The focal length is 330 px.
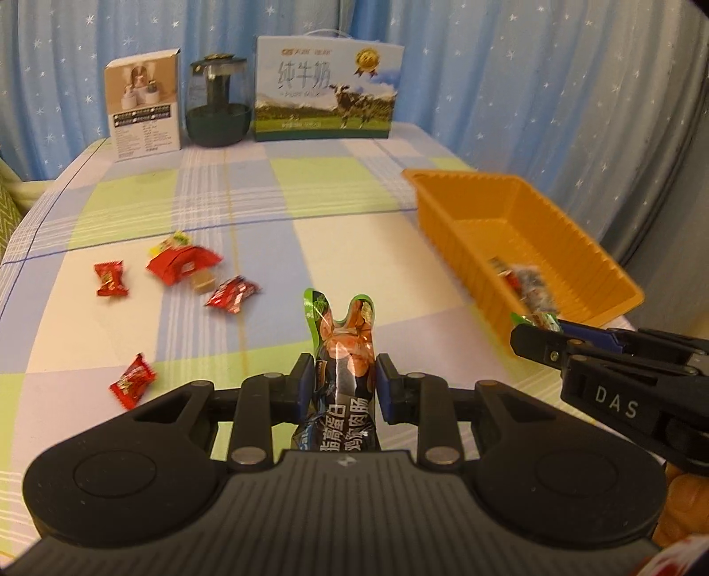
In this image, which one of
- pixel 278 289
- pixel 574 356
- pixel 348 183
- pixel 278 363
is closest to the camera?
pixel 574 356

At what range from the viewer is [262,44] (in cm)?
44.0

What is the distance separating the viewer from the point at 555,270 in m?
0.379

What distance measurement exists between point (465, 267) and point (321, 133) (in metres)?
0.417

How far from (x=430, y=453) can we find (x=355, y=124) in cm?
63.7

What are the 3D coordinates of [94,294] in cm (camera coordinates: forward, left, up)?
(26.5, 25.6, -1.4)

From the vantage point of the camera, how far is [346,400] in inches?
5.09

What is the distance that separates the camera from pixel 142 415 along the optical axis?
0.070 meters

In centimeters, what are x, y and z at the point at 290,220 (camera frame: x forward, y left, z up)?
(38.8, 6.6, 7.1)

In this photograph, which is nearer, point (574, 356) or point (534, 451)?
point (534, 451)

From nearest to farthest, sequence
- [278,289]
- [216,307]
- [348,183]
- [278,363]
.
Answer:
1. [278,363]
2. [216,307]
3. [278,289]
4. [348,183]

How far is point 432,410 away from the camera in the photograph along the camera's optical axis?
79mm

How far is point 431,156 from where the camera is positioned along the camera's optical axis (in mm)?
602

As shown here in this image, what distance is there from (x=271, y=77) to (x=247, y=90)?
0.058 m

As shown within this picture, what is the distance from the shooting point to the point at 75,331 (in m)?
0.231

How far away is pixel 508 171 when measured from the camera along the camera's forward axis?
89.1 centimetres

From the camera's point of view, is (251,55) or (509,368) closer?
(509,368)

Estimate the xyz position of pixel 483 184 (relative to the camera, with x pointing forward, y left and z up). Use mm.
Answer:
(420, -191, 134)

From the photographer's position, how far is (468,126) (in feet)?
2.665

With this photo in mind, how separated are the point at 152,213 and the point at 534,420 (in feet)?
1.431

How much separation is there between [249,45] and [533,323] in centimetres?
88.8

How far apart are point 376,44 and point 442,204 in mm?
351

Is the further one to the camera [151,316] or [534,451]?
[151,316]
